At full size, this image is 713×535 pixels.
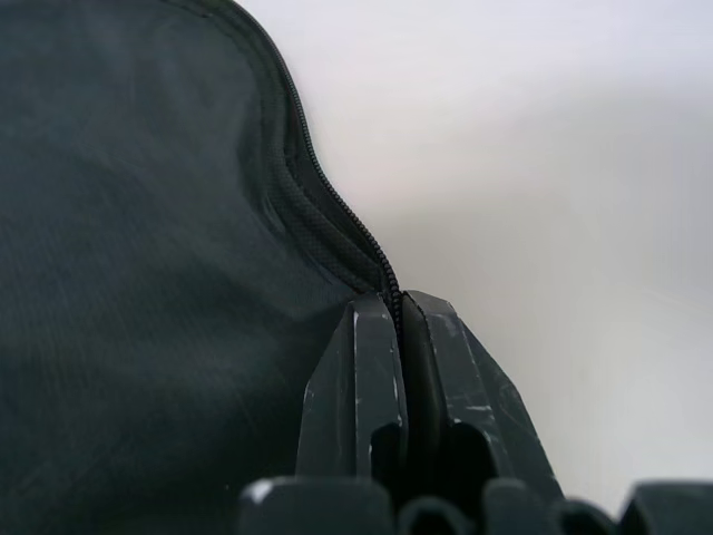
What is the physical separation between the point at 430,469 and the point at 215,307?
0.198 ft

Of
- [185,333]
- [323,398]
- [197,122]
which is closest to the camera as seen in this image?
[323,398]

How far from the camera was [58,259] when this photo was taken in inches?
4.31

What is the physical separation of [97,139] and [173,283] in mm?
67

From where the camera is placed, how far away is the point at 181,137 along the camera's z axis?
133 mm

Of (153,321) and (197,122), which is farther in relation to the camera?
(197,122)

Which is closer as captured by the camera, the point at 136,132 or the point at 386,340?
the point at 386,340

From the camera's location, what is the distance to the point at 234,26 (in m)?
0.16

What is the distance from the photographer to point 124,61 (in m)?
0.16

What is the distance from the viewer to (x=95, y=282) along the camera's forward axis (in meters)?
0.10

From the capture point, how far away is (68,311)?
0.10 metres

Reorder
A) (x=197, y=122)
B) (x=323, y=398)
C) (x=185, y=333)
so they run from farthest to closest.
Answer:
1. (x=197, y=122)
2. (x=185, y=333)
3. (x=323, y=398)

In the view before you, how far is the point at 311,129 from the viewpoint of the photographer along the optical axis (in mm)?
148

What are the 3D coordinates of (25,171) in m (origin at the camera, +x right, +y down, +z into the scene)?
(-0.099, -0.030, 0.129)

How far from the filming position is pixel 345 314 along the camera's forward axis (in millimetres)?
82

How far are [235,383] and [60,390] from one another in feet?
0.12

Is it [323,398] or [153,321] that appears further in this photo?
[153,321]

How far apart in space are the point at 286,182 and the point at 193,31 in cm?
9.4

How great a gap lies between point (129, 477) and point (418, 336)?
0.207 ft

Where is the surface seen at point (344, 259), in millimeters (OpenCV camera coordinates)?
(-3, -3, 104)

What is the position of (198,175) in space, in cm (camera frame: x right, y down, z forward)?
(-4.4, -2.7, 12.3)

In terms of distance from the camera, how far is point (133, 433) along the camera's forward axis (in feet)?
0.29

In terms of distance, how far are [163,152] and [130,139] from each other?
14mm
